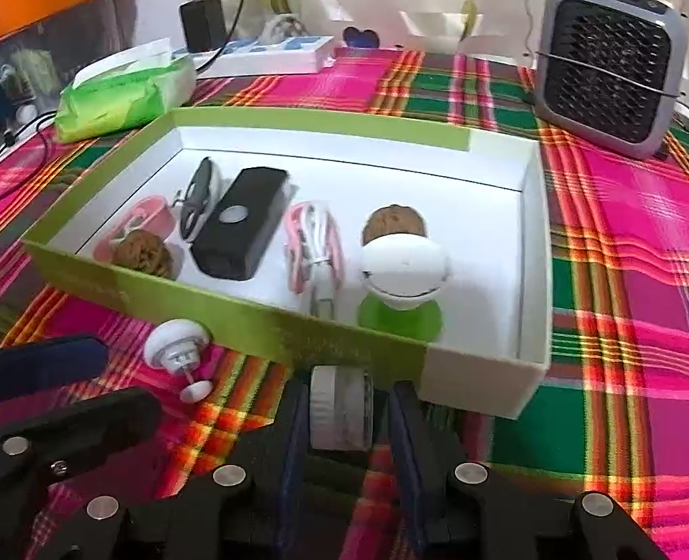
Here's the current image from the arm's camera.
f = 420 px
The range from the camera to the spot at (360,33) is forty-six centimetres.
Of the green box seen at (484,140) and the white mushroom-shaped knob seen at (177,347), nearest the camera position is the white mushroom-shaped knob.
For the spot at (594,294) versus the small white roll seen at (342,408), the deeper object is the spot at (594,294).
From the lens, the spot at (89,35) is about forty-five centimetres away.
